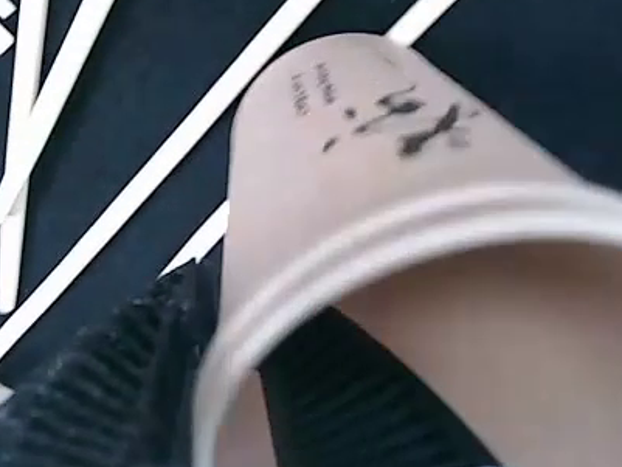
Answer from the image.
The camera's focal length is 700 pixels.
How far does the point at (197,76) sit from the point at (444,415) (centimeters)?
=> 10.3 centimeters
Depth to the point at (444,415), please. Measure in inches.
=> 3.8 inches
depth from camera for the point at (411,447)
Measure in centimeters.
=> 9.3 centimeters
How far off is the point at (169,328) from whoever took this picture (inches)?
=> 4.5 inches
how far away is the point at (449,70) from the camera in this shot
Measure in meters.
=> 0.171 meters
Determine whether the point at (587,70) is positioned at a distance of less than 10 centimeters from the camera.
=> No
